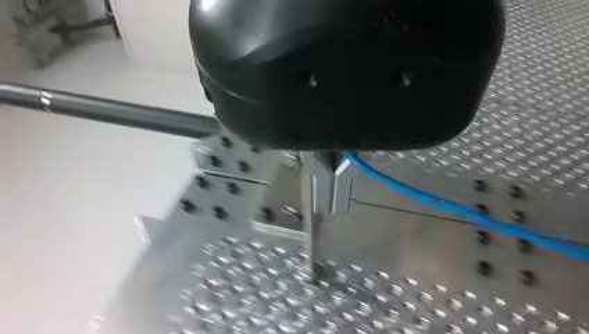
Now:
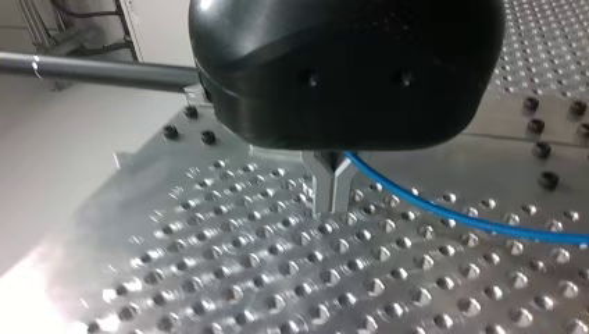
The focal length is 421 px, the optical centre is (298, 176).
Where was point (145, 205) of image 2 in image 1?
[173, 282]
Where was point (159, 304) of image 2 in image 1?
out of view
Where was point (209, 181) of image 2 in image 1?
[223, 259]
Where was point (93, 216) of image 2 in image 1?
[133, 293]
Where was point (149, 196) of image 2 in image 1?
[176, 274]
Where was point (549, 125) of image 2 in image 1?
[495, 208]
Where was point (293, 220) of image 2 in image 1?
[292, 300]
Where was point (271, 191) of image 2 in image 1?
[274, 271]
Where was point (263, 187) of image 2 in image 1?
[267, 266]
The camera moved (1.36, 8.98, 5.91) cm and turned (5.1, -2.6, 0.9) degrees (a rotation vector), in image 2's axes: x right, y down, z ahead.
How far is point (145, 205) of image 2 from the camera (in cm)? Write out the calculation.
Match in image 1: (173, 282)
Lens distortion: small
Without the rotation = (173, 282) rotated by (-5.1, 2.6, -0.9) degrees = (192, 323)
Shift in y = 323 - 205 = 118 px
Pixels from centre = 323 - 176 = 147 px
Depth = (focal length · move down - pixels from centre · move ahead) / shift = (421 · 8.98 - 147 · 5.91) / 118 = (3780.58 - 868.77) / 118 = 2911.81 / 118 = 24.7 cm
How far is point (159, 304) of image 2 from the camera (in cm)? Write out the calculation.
Match in image 1: out of view, so can't triangulate
Estimated depth ≈ 19.4 cm
